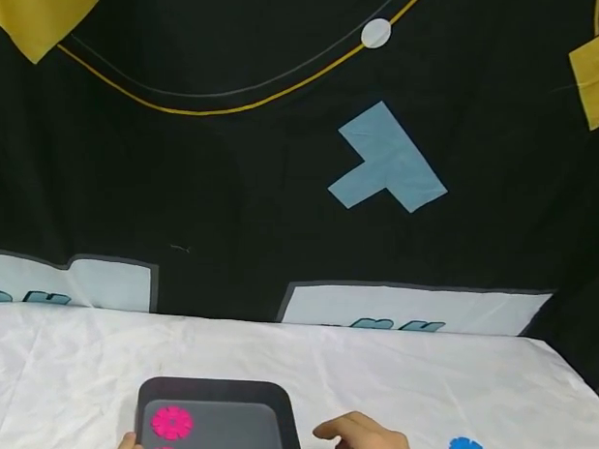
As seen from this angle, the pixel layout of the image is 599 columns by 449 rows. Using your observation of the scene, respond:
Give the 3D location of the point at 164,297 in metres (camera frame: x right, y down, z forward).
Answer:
(-0.197, 0.119, 0.667)

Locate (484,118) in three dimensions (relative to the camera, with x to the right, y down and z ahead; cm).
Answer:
(19.6, -12.7, 57.4)

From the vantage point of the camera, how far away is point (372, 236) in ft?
2.153

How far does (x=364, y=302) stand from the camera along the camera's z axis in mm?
748

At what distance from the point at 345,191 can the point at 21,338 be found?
48.2 cm

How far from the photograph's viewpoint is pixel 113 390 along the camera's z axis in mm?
547

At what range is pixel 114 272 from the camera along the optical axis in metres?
0.629

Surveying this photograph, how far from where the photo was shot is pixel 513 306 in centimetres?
81.3

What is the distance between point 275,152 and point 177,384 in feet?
1.139

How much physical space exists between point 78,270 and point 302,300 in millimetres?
330

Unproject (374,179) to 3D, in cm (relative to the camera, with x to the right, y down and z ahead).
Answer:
(8.6, -5.9, 59.4)

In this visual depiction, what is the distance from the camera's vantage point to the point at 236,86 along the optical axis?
46.6 cm

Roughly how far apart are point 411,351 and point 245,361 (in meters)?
0.270

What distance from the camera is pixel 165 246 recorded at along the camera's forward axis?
60.3cm

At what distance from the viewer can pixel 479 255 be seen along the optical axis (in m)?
0.705

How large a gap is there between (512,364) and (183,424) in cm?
53.4

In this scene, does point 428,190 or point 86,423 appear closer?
point 86,423

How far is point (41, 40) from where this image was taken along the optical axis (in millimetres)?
435

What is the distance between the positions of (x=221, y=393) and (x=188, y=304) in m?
0.159
